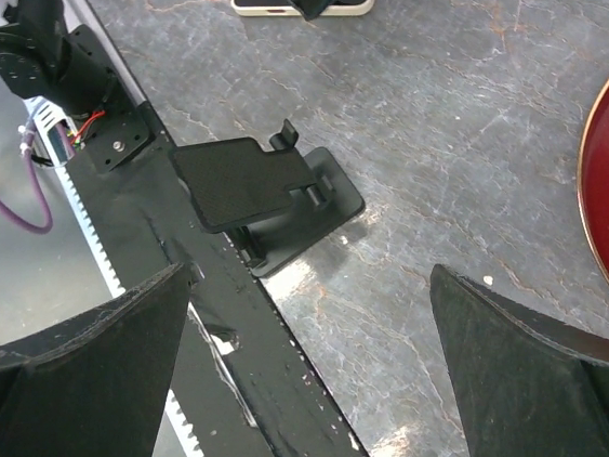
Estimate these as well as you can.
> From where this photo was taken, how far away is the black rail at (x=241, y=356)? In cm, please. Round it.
Measured from the camera, the black rail at (x=241, y=356) is 36 centimetres away.
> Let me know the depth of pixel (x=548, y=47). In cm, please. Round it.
The camera sees pixel (x=548, y=47) at a depth of 34 centimetres.
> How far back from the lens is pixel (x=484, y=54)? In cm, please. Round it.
The distance between the lens and pixel (x=484, y=54) is 35 centimetres.
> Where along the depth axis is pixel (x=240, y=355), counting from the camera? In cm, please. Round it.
Looking through the camera, pixel (x=240, y=355) is about 36 centimetres away.
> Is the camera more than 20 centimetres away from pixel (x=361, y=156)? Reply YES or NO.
YES
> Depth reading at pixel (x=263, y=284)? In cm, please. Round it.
Pixel (x=263, y=284) has a depth from the camera of 37 centimetres.
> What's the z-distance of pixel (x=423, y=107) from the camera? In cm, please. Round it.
The depth of pixel (x=423, y=107) is 36 centimetres.
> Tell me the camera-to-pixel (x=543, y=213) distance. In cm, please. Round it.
The range from the camera to pixel (x=543, y=213) is 31 centimetres.
